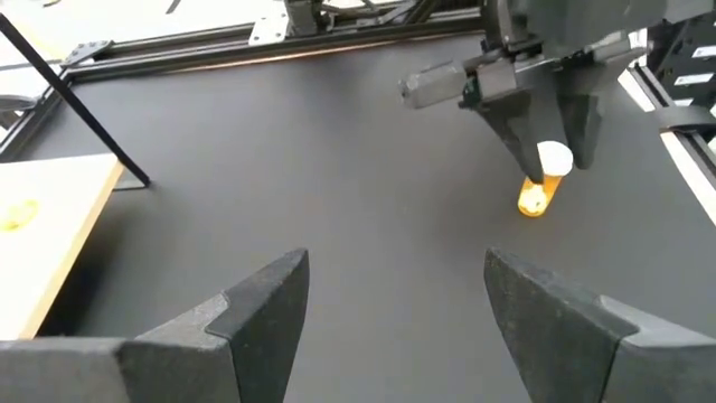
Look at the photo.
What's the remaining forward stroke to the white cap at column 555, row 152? around 15.9 centimetres
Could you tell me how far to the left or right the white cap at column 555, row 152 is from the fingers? right: 12.8 centimetres
